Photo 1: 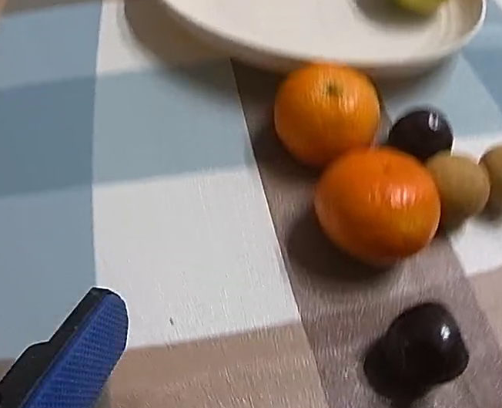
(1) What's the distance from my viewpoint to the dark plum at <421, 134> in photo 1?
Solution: 17.6 cm
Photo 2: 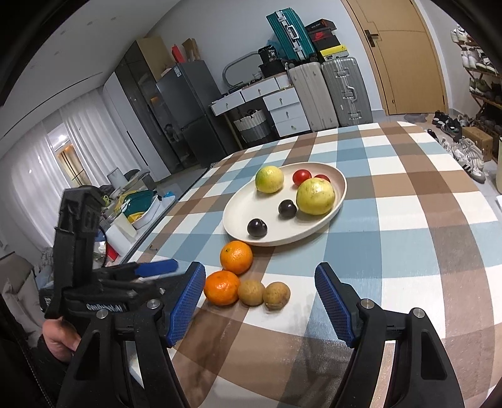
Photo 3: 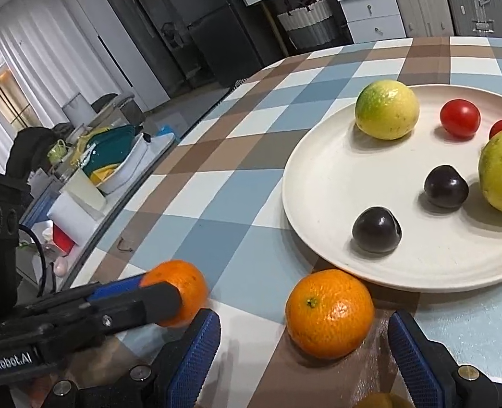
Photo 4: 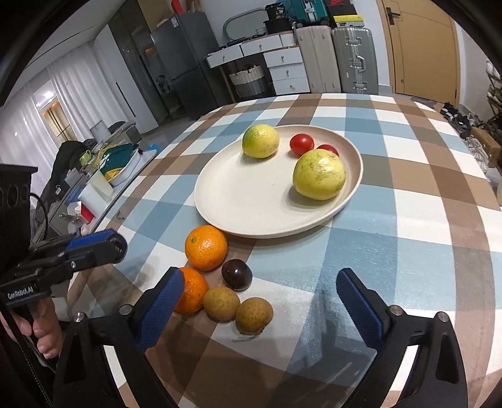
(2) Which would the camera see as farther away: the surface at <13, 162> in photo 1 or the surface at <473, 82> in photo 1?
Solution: The surface at <473, 82> in photo 1
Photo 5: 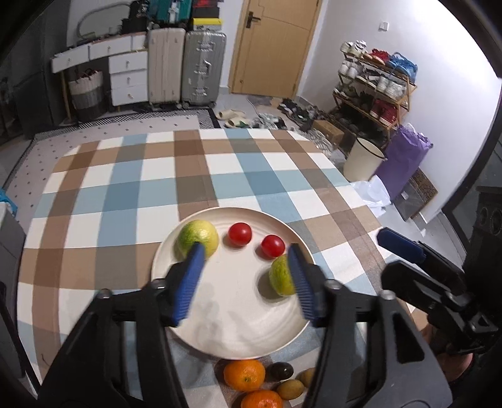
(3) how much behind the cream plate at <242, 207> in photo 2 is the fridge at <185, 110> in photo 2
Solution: 164.8 cm
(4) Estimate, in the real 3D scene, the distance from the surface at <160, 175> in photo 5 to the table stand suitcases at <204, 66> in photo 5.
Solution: 146.2 cm
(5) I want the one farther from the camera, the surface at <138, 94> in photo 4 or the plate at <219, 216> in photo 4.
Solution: The surface at <138, 94> in photo 4
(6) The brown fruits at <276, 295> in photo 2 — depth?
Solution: 16.5 cm
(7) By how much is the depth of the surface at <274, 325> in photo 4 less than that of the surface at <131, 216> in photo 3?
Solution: 22.6 cm
